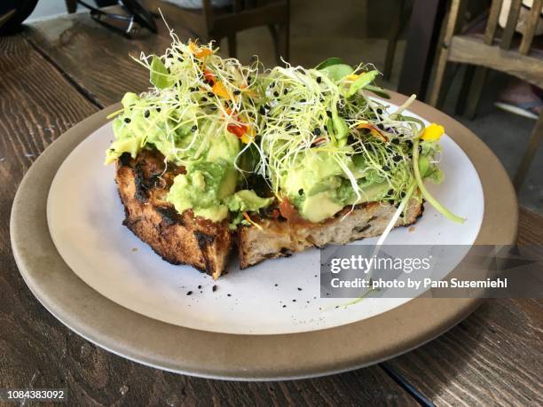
### Determine whether the mashed avocado located at column 189, row 153 is located at a distance greater than 0.62 metres from the camera.
(a) Yes (b) No
b

### Determine whether the white ceramic plate is located at a distance greater than 0.2 metres from the camera.
(a) No (b) Yes
b

### Determine whether the point at column 232, row 300 is located at a distance greater than 0.2 metres from the camera.
(a) Yes (b) No
a

